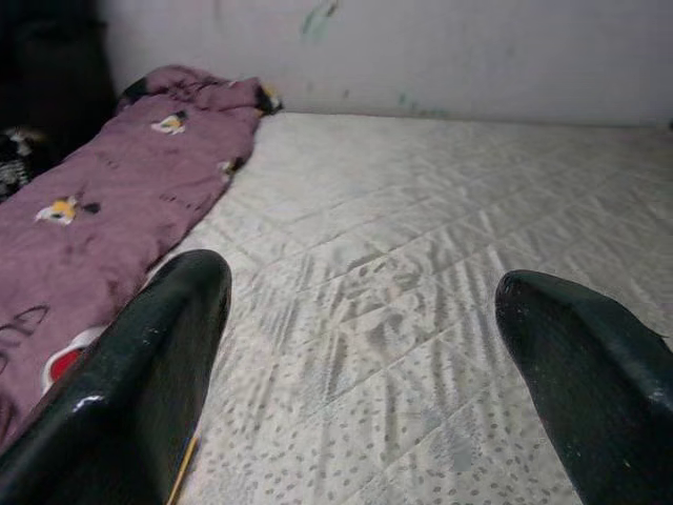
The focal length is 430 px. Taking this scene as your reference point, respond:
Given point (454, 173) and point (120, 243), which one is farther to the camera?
point (454, 173)

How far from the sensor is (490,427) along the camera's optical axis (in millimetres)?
475

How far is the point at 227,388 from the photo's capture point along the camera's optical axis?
0.518m

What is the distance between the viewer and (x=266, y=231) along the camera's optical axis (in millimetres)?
804

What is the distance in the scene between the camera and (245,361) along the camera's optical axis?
55.2cm

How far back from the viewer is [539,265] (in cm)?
72.4

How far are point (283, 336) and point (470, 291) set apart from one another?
0.300 metres

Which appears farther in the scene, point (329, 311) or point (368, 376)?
point (329, 311)

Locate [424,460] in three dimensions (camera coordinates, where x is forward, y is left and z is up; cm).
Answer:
(44.4, -9.1, -21.4)

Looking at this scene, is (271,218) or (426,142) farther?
(426,142)

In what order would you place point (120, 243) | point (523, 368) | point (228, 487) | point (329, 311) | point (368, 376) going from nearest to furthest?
point (523, 368), point (228, 487), point (368, 376), point (329, 311), point (120, 243)

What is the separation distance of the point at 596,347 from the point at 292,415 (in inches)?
18.25

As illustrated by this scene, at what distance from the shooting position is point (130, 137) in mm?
1082

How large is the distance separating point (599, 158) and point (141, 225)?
1128 mm

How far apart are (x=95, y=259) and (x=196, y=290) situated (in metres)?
0.703

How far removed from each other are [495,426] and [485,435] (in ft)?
0.059

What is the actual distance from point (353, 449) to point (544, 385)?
0.414 metres

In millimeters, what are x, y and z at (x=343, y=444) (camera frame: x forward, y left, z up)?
(459, -6, -204)

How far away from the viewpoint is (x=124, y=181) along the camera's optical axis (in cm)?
91.7

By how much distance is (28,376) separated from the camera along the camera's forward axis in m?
0.495

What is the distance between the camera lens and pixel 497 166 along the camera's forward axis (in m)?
1.064

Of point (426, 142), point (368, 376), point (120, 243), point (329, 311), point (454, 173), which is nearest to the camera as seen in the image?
point (368, 376)

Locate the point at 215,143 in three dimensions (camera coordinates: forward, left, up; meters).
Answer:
(1.072, 0.309, 0.284)
